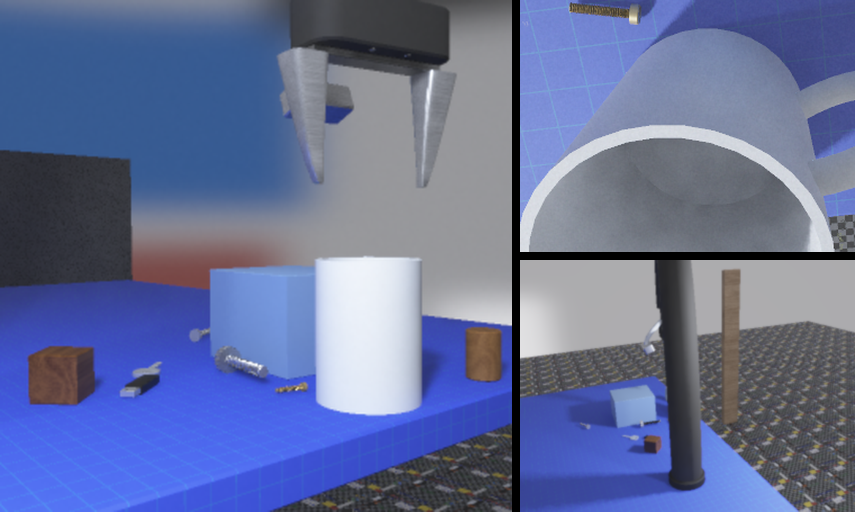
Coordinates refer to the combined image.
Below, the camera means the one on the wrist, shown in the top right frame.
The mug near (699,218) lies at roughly twenty-four centimetres from the camera.
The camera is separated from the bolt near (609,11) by twenty-two centimetres.
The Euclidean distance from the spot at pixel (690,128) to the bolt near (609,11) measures eleven centimetres.
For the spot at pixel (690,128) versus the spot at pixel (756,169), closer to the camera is the spot at pixel (690,128).
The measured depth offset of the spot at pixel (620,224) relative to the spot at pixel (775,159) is eight centimetres.
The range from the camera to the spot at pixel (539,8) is twenty-three centimetres.
